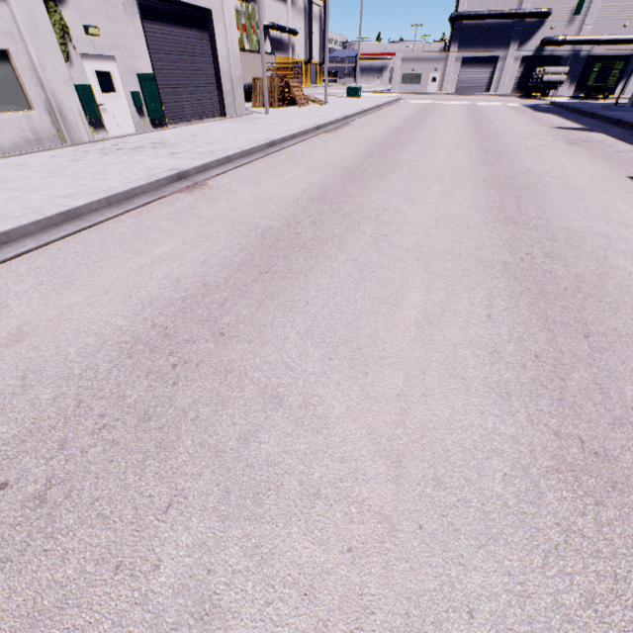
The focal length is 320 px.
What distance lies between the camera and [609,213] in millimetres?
6305

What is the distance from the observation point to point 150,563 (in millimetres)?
1728

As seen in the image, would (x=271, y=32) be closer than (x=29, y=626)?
No

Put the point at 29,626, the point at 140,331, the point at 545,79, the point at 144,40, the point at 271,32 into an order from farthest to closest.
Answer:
the point at 271,32 > the point at 545,79 > the point at 144,40 > the point at 140,331 > the point at 29,626

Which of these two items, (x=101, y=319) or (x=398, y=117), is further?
(x=398, y=117)

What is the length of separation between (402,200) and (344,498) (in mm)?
6318

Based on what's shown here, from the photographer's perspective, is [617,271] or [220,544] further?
[617,271]

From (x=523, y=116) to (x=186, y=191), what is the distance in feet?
84.6

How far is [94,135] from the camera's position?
37.4 feet

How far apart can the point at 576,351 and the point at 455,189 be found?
18.5 ft

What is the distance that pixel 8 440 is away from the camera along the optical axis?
230 cm

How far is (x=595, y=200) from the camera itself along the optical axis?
6969 millimetres

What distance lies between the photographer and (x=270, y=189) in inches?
293

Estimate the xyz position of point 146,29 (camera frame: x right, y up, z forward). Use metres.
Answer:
(-7.03, 11.90, 13.11)

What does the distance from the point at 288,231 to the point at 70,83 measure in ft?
36.5

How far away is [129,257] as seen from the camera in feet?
15.1

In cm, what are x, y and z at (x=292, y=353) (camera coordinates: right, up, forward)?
(-23, -36, 304)

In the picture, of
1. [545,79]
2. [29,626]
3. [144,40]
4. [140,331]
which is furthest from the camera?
[545,79]

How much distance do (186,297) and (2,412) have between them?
188 cm

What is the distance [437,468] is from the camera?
7.09 feet

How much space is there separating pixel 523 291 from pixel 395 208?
3270mm

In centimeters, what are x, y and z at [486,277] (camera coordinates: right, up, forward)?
(227, 52, 423)

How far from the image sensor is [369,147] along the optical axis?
39.0 ft
